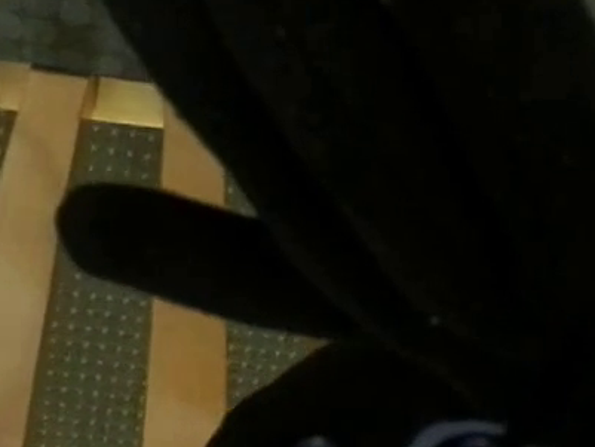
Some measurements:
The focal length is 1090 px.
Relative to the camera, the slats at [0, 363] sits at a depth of 36.8cm.
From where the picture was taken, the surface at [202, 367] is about 38.0cm away.
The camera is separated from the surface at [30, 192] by 44.5cm.
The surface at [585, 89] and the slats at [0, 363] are 26.5cm apart.
